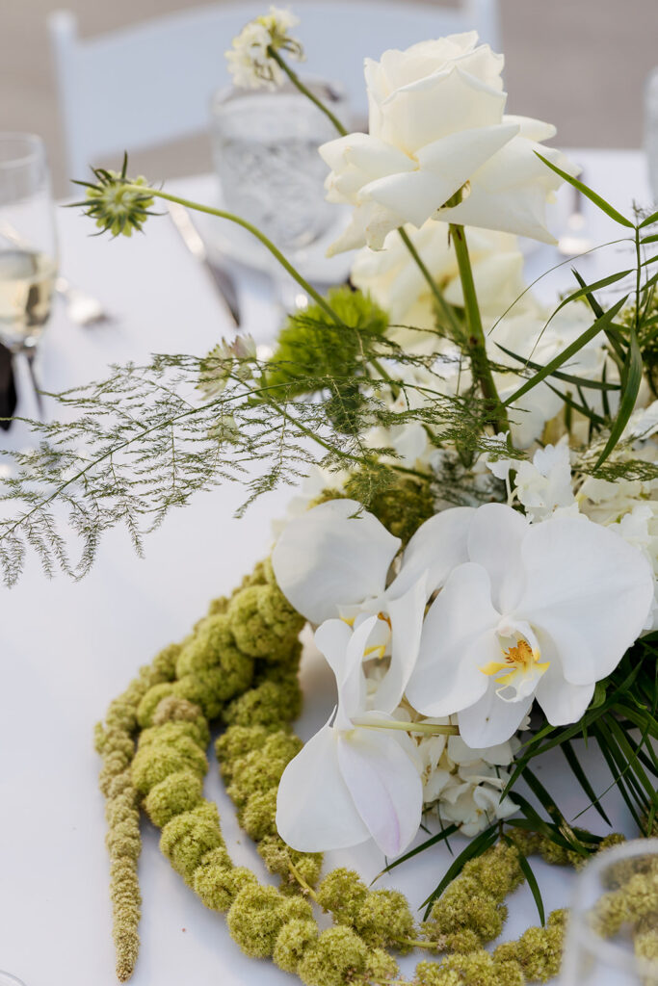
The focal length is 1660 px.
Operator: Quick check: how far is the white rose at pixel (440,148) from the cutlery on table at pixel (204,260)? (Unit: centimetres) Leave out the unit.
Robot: 49.8
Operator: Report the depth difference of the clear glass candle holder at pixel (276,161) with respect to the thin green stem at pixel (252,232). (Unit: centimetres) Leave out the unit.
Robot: 34.5
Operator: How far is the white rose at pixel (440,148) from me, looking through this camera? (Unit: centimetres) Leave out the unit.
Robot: 58.1
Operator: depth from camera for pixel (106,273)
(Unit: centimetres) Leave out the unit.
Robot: 106.8
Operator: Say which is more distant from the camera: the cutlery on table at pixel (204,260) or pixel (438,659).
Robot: cutlery on table at pixel (204,260)
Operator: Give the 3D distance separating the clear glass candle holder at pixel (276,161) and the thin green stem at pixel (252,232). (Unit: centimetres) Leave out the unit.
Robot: 35.9
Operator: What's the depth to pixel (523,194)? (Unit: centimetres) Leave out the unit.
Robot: 61.1
